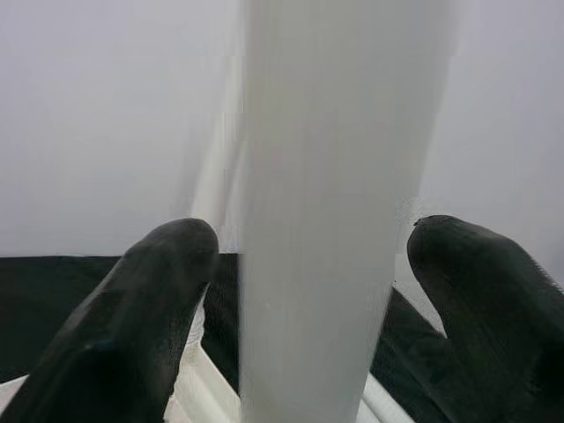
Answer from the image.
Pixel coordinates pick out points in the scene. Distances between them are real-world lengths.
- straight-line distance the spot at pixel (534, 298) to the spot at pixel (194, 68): 44.9 centimetres
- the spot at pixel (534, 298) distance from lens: 6.1 centimetres
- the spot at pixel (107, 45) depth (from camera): 40.3 centimetres
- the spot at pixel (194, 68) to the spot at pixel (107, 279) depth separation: 37.0 centimetres
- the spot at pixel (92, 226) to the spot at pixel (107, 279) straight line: 44.8 centimetres
